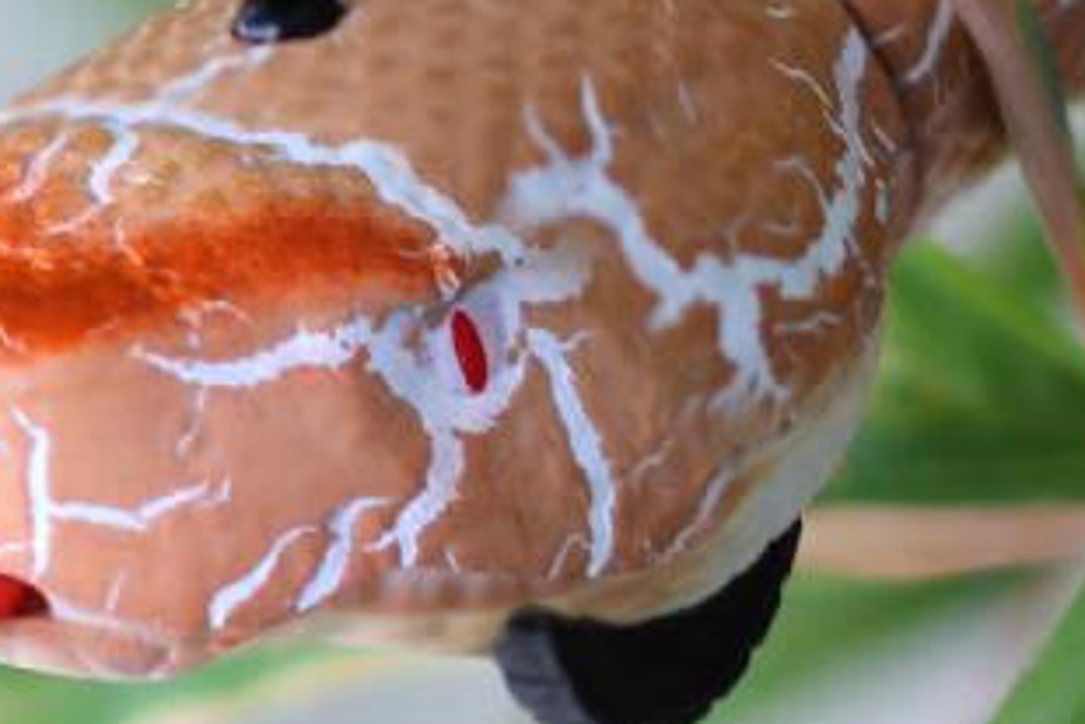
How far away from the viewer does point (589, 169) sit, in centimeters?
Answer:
roughly 21.7 cm
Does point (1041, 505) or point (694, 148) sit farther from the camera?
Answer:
point (1041, 505)
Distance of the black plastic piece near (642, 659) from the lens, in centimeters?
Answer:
roughly 23.3 cm
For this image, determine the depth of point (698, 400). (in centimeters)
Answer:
roughly 21.8 cm
